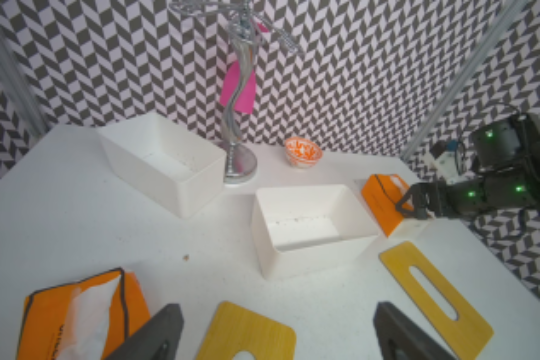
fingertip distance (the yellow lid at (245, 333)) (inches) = 9.7
